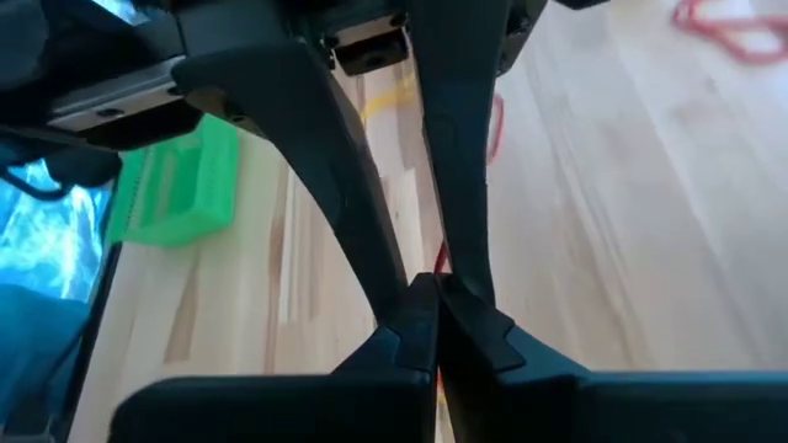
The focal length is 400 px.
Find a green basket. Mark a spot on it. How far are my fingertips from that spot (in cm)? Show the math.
Where the fingertips would meet: pixel (440, 290), depth ≈ 10.9 cm
Green basket: pixel (165, 220), depth ≈ 35.7 cm
Ahead = object depth - fingertip depth = 35.7 - 10.9 = 24.8 cm
Right of the fingertips ≈ -22.3 cm
Down from the fingertips ≈ -2.0 cm
Distance = sqrt(ahead^2 + right^2 + down^2) = sqrt(24.8^2 + (-22.3)^2 + (-2.0)^2) = 33.4 cm
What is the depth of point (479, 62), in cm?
8.1
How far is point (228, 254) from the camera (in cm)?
38.4
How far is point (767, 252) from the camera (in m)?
0.22
